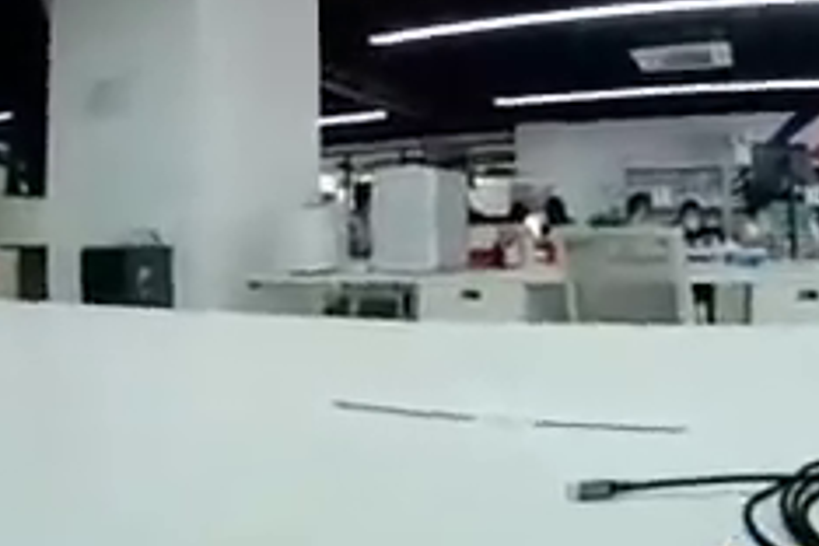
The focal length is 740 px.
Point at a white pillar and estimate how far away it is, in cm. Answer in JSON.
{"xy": [180, 96], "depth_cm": 343.3}
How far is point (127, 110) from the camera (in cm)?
358.9
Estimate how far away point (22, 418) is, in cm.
60.2
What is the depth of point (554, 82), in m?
5.359
